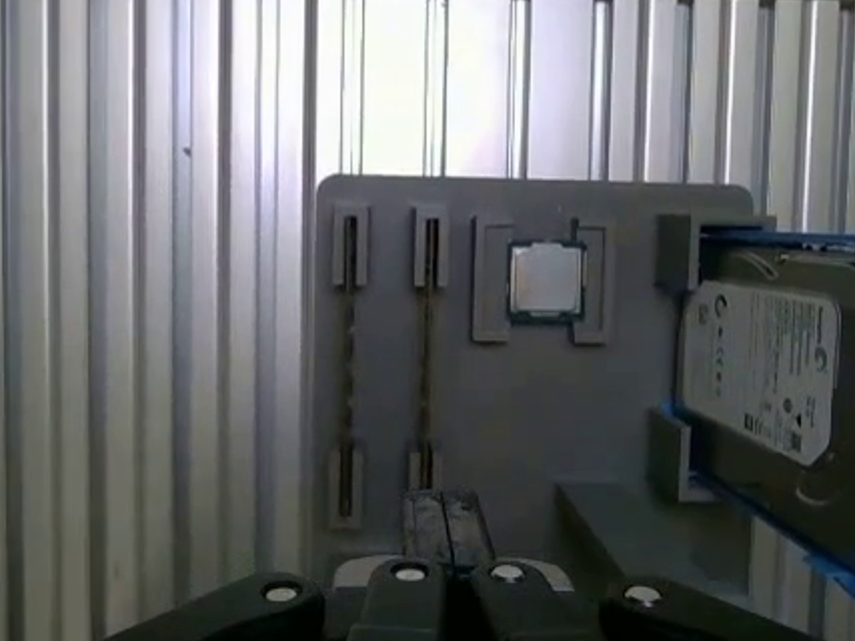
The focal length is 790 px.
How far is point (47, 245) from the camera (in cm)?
37.0
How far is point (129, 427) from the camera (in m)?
0.38
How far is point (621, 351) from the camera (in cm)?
37.3
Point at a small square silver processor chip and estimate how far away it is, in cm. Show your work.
Pixel: (545, 279)
Edges: (546, 243), (546, 319)
Size in pixels = 319 - 243 = 76 px
Real size ~ 3.5 cm
Depth = focal length * real size / size in pixels = 790 * 3.5 / 76 = 36.4 cm
